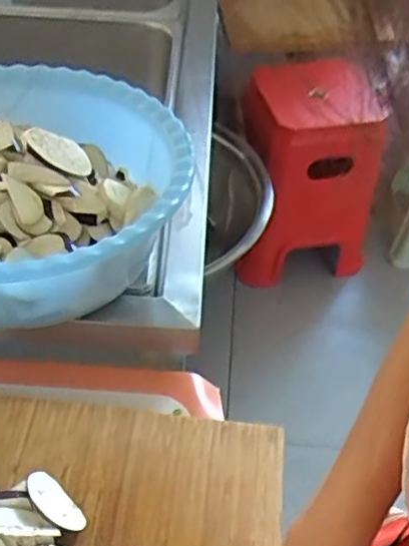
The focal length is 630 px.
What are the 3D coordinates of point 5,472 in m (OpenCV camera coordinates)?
(-0.193, 0.192, 0.581)

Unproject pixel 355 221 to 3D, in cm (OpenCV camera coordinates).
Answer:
(40.3, -12.2, 179.8)

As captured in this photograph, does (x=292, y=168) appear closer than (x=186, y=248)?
No

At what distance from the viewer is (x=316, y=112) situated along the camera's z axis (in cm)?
164.7

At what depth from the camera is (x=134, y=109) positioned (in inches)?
30.45

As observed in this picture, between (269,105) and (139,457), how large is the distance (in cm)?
119.0

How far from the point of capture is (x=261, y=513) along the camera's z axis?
0.575 meters

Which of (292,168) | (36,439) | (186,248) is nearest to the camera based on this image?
(36,439)

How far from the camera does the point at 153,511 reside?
0.565 meters

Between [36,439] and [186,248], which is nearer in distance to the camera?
[36,439]

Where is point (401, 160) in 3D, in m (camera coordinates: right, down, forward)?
(0.581, -0.312, 2.033)

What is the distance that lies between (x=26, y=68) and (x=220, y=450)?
49.3 cm

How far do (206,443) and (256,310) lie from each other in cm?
112.4

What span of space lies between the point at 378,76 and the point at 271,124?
12.96 inches

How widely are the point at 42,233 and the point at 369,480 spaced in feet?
1.293

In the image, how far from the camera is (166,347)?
2.339 ft

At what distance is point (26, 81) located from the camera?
787 millimetres

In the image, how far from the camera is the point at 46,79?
0.793 m

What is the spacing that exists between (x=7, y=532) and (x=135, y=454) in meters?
0.153

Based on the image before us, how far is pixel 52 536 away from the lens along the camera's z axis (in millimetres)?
505

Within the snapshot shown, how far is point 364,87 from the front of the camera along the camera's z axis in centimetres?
167.5

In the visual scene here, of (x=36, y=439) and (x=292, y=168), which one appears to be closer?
(x=36, y=439)

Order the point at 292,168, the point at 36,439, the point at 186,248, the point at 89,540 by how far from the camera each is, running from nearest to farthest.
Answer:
1. the point at 89,540
2. the point at 36,439
3. the point at 186,248
4. the point at 292,168
